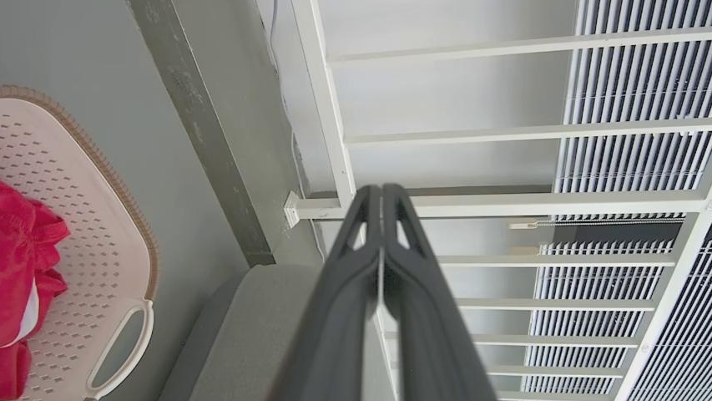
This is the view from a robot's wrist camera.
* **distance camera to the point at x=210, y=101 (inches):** 29
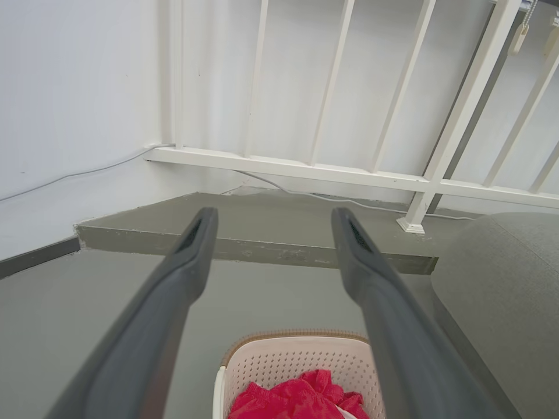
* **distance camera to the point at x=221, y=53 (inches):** 31
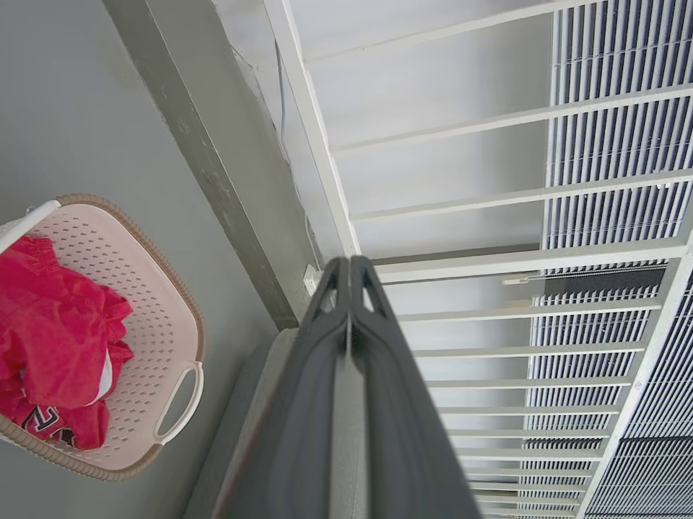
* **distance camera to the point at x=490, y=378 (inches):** 51
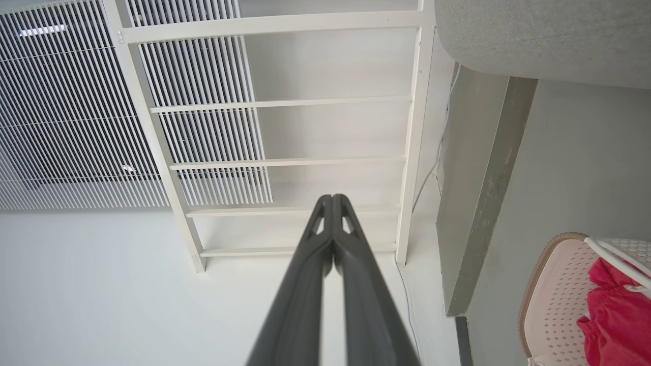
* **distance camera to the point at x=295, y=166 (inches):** 44
